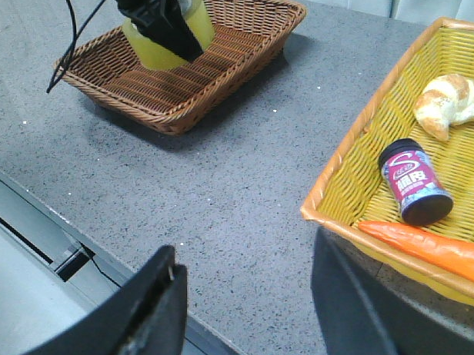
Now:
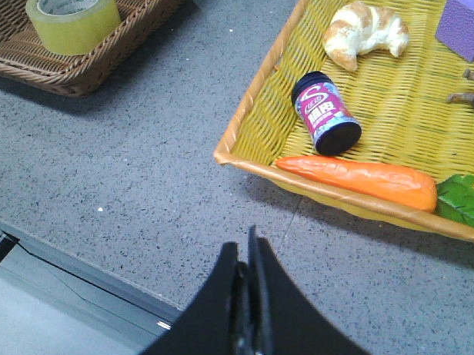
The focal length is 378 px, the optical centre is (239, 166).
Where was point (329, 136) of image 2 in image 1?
[419, 206]
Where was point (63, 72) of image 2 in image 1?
[167, 114]
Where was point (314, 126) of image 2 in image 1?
[402, 193]
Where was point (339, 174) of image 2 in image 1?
[427, 247]
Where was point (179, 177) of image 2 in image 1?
[258, 223]
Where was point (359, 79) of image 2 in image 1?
[450, 150]
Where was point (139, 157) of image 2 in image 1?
[222, 199]
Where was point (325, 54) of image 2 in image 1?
[414, 121]
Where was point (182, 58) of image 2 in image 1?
[270, 110]
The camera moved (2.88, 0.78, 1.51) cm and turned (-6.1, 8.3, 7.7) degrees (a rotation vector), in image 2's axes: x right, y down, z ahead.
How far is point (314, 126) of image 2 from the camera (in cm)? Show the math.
Match in image 1: (402, 193)
Lens distortion: small
Without the rotation = (402, 193) rotated by (6.1, -8.3, -7.7) degrees = (340, 135)
Disparity in x = 340 − 314 = 26 px
Pixels from centre = 340 − 239 = 101 px
Depth = (focal length × move right − pixels from centre × move ahead) / disparity = (378 × 2.88 − 101 × 1.51) / 26 = (1088.64 − 152.51) / 26 = 936.13 / 26 = 36.0 cm
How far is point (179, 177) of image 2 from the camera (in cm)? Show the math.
Match in image 1: (258, 223)
Lens distortion: small
Without the rotation = (258, 223) rotated by (6.1, -8.3, -7.7) degrees = (208, 183)
Disparity in x = 208 − 179 = 29 px
Pixels from centre = 208 − 239 = -31 px
Depth = (focal length × move right − pixels from centre × move ahead) / disparity = (378 × 2.88 − (-31) × 1.51) / 29 = (1088.64 − (-46.81)) / 29 = 1135.45 / 29 = 39.2 cm
